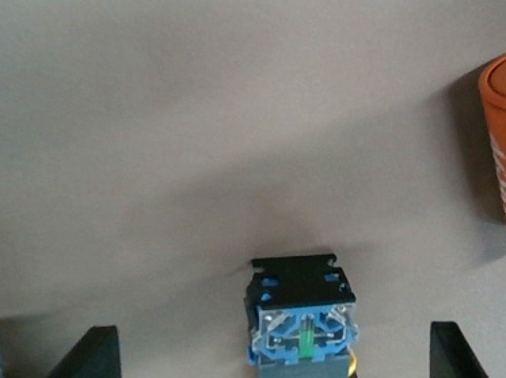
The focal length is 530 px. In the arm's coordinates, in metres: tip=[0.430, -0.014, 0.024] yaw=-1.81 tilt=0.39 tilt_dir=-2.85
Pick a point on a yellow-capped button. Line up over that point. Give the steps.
Yellow-capped button: pixel (301, 335)
Spot straight below the gripper: (273, 314)
Offset right in the image ≈ 0.009 m
Offset up in the image ≈ -0.009 m
Image right, in the arm's axes = (cos(yaw), sin(yaw)) = (cos(-1.81), sin(-1.81)) = (-0.237, -0.972)
Image up, in the arm's axes = (-sin(yaw), cos(yaw)) = (0.972, -0.237)
Move = offset right × image right + offset up × image up = 0.009 × (-0.237, -0.972) + (-0.009) × (0.972, -0.237) = (-0.011, -0.007) m
Goal = tip + move = (0.430, -0.014) + (-0.011, -0.007) = (0.419, -0.021) m
Length of the move = √((-0.011)² + (-0.007)²) = 0.013 m
Lined up already (within 0.02 m)? 0.013 < 0.02, so yes
